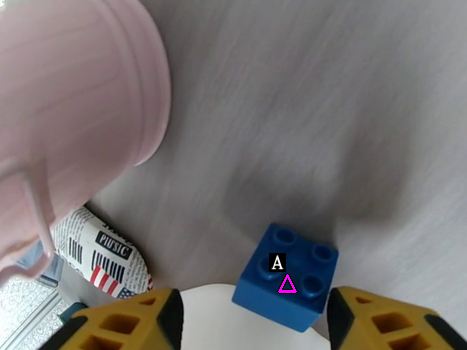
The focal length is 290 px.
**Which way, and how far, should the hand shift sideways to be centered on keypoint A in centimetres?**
Right by 0.6 cm.

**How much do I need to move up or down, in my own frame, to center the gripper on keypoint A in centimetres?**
Up by 1.1 cm.

